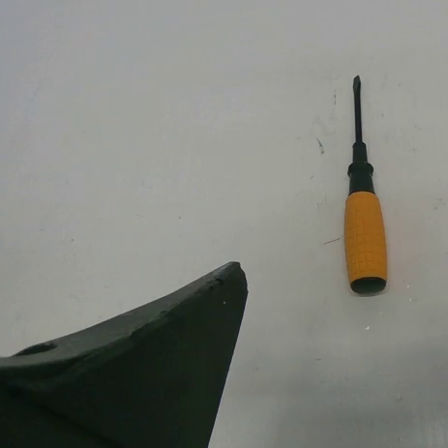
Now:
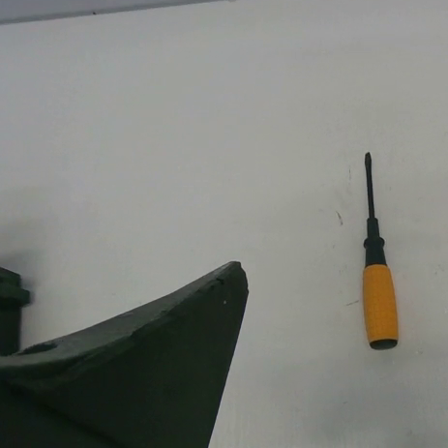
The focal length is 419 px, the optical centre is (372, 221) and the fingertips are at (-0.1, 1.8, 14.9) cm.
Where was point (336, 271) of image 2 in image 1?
[314, 204]
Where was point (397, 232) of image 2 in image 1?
[388, 161]
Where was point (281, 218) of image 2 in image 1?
[251, 145]
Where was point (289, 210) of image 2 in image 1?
[261, 137]
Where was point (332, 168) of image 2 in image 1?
[314, 93]
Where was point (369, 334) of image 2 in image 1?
[350, 271]
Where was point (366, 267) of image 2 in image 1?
[350, 195]
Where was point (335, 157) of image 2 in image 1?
[318, 81]
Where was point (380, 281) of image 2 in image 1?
[366, 210]
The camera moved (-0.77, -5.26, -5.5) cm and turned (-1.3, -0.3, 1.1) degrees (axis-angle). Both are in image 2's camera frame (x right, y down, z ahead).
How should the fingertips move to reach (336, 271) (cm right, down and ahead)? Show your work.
Same point in image 1: (314, 204)
Lens distortion: small
Without the rotation = (314, 204) rotated by (1.3, 0.3, -1.1) degrees = (316, 196)
Disparity in y = 196 - 271 = -75 px
Pixels from centre = 196 - 221 = -25 px
Depth = (focal length · move down - pixels from centre · move ahead) / disparity = (419 · (-5.26) - (-25) · (-5.5)) / (-75) = (-2203.94 - 137.5) / (-75) = -2341.44 / (-75) = 31.2 cm
Right of the camera = (x - centre x) · depth / focal length = (336 - 372) · 31.2 / 419 = -2.7 cm
Down from the camera = (y - centre y) · depth / focal length = (271 - 221) · 31.2 / 419 = 3.7 cm
From the fingertips = (right, down, depth) - fingertips = (-2.7, 3.7, 31.2) - (-0.1, 1.8, 14.9) = (-2.6, 1.9, 16.3) cm
Between the fingers? no
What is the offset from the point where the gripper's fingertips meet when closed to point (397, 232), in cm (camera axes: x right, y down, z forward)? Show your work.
Same point in image 1: (388, 161)
Lens distortion: small
Without the rotation = (388, 161) rotated by (1.3, 0.3, -1.1) degrees = (389, 151)
Disparity in y = 151 - 232 = -81 px
Pixels from centre = 151 - 221 = -70 px
Depth = (focal length · move down - pixels from centre · move ahead) / disparity = (419 · (-5.26) - (-70) · (-5.5)) / (-81) = (-2203.94 - 385) / (-81) = -2588.94 / (-81) = 32.0 cm
Right of the camera = (x - centre x) · depth / focal length = (397 - 372) · 32.0 / 419 = 1.9 cm
Down from the camera = (y - centre y) · depth / focal length = (232 - 221) · 32.0 / 419 = 0.8 cm
From the fingertips = (right, down, depth) - fingertips = (1.9, 0.8, 32.0) - (-0.1, 1.8, 14.9) = (2.0, -1.0, 17.1) cm
Between the fingers? no
